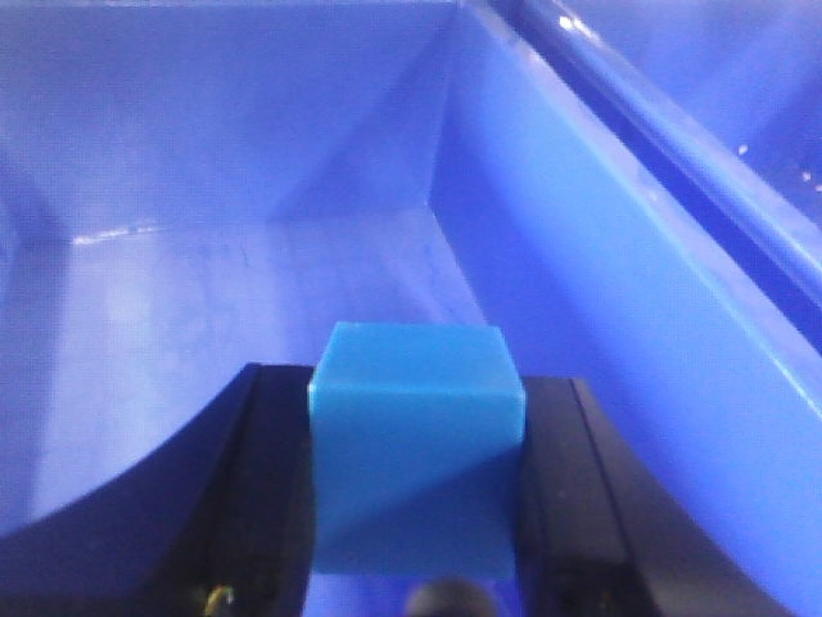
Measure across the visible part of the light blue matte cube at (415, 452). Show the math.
Actual size ~ 4.2 cm
Edge pixels: (412, 573), (419, 325)
Apparent size = sqrt((419 - 412)**2 + (573 - 325)**2) = 248 px
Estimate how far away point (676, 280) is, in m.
0.249
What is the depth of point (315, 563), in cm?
10.5
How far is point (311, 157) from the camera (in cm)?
47.2
